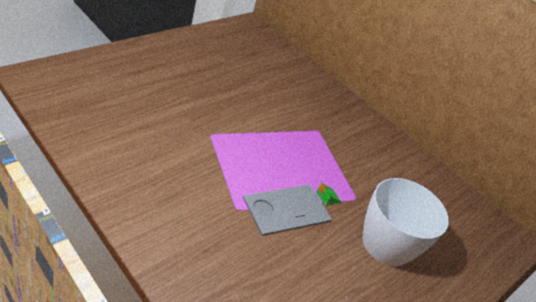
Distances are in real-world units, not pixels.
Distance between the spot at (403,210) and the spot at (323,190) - 0.177 metres
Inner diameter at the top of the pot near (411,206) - 0.150 metres
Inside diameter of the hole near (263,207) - 0.046 metres
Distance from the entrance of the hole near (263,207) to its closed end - 0.007 metres
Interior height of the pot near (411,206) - 0.125 metres
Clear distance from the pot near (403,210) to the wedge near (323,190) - 0.076 metres
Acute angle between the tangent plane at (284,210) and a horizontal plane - 0 degrees
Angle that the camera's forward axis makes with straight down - 49 degrees
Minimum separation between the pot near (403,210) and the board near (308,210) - 0.068 metres
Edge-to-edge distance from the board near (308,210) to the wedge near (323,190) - 0.009 metres
